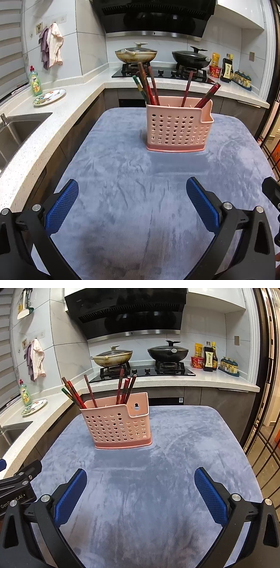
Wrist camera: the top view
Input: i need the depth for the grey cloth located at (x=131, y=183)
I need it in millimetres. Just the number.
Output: 305
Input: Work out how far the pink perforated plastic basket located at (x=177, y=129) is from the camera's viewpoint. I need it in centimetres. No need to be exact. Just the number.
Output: 33
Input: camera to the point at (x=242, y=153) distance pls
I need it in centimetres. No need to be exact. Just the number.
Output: 36
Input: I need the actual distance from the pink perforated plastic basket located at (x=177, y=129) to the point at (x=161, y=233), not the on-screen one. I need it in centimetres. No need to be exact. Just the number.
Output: 25
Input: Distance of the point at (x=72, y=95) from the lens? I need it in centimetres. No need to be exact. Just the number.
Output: 59
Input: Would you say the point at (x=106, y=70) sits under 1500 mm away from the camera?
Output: yep
